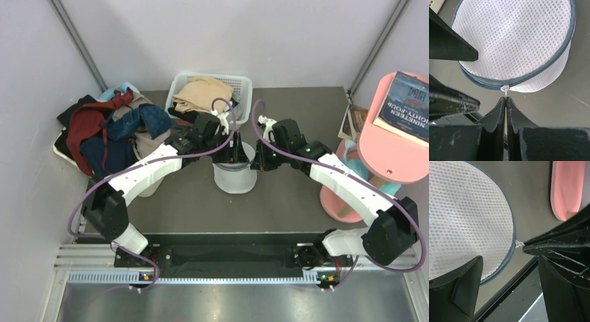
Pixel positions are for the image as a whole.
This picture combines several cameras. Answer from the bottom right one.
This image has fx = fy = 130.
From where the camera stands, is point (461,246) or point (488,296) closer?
point (461,246)
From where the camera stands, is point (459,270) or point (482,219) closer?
point (459,270)
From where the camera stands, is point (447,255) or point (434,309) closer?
point (434,309)
